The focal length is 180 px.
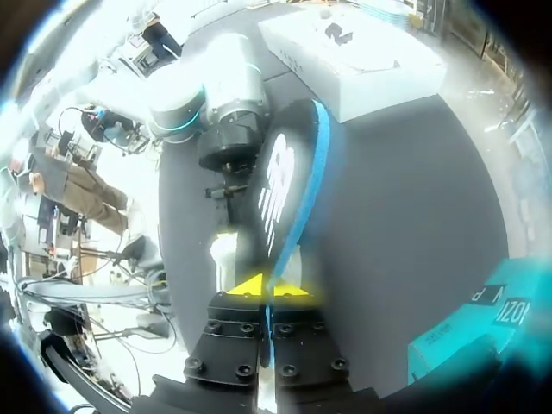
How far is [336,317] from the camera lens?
0.206 meters

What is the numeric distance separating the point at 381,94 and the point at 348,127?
88mm

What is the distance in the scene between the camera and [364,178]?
237mm

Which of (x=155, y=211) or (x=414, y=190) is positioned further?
(x=155, y=211)

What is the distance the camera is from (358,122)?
0.257 meters

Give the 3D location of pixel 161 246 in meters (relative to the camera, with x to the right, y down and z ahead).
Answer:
(-0.227, 0.078, 0.327)

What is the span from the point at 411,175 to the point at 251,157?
238 millimetres

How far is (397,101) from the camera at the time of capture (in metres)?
0.231

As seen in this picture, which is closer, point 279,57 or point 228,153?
point 228,153

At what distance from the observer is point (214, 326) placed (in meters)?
0.069

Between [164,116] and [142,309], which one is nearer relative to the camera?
[164,116]

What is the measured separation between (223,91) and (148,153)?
6.724 feet

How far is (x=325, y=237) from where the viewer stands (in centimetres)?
23.7

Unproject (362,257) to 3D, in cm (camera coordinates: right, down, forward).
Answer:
(12.3, 6.5, 21.5)

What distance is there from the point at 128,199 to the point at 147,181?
34.6cm

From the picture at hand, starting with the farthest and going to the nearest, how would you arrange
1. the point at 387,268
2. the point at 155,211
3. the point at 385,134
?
the point at 155,211
the point at 385,134
the point at 387,268

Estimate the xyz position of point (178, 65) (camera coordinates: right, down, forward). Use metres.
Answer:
(-0.154, -0.241, 0.203)

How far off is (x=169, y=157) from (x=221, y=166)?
0.269m

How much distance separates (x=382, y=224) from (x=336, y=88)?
20.2cm

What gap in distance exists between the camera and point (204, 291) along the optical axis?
0.894ft

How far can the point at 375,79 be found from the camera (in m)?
0.183

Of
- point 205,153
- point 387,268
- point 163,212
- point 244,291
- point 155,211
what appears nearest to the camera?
point 244,291

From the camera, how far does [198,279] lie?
0.281 m
